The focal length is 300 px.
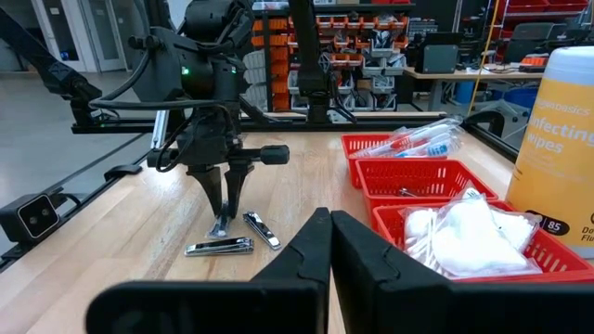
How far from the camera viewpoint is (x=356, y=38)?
7.024ft

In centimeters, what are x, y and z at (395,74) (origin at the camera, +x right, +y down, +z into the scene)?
(67.8, -66.9, 213.9)

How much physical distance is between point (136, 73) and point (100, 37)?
5.33 m

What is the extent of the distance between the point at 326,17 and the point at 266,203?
6.633 feet

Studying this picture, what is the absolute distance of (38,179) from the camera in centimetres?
219.8

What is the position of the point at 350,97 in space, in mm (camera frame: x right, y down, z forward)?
(385, -549, 2341)

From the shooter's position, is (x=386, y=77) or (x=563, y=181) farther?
(x=386, y=77)

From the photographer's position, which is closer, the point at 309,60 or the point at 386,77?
the point at 309,60

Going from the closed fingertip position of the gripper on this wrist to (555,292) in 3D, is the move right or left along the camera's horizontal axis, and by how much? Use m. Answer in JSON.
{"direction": "right", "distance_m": 0.018}

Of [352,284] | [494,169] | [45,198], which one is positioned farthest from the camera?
[494,169]

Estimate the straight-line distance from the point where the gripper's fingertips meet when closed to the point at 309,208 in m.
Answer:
0.33

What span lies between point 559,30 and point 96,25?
18.922ft

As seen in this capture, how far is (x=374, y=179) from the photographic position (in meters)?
0.47

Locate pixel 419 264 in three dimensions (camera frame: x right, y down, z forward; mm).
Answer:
(25, 21, 63)

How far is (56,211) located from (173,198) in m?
0.14

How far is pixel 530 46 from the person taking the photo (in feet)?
9.54

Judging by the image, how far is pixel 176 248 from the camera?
35.9cm

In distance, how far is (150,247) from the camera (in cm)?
36.2

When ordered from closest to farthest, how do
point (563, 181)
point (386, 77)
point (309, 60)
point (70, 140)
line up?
point (563, 181)
point (309, 60)
point (386, 77)
point (70, 140)

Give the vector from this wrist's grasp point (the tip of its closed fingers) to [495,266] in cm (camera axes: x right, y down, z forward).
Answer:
(14.6, 6.1, 13.1)

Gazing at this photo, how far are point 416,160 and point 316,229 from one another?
16.09 inches

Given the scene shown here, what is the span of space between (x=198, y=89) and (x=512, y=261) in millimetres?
338

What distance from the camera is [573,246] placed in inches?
12.59

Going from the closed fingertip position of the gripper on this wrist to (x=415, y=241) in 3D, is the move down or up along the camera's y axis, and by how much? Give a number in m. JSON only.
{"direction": "down", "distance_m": 0.051}

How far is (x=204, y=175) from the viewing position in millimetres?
371

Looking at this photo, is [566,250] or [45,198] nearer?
[566,250]

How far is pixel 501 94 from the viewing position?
3477 mm
